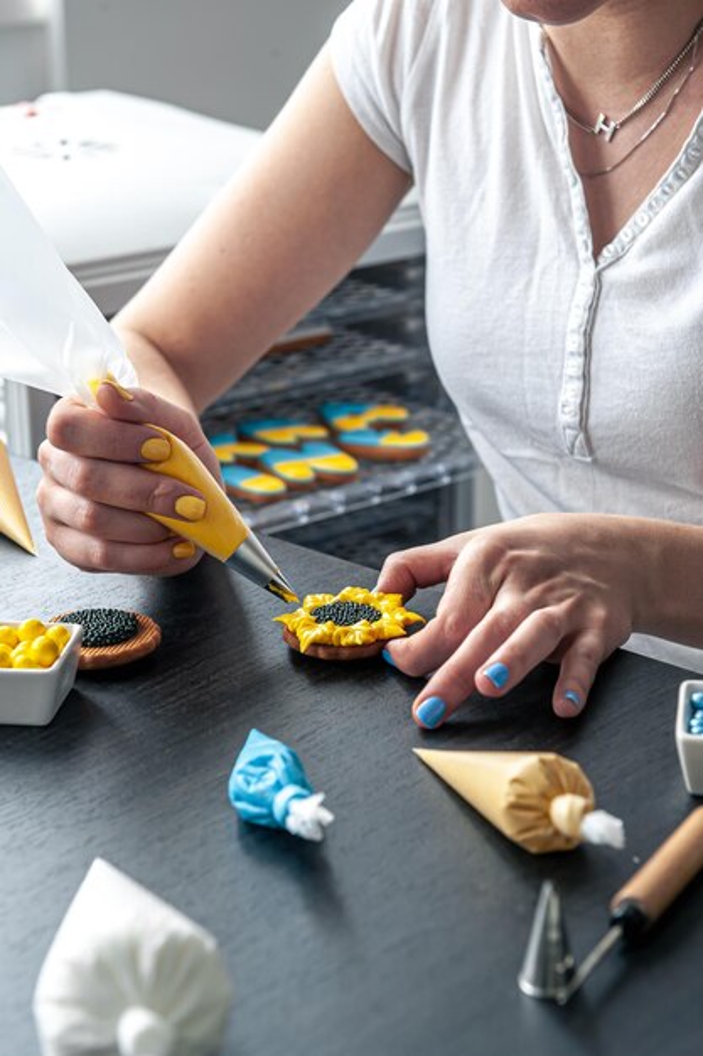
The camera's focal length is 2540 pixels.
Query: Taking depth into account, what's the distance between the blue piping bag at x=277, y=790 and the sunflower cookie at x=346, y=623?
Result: I get 0.2 m.
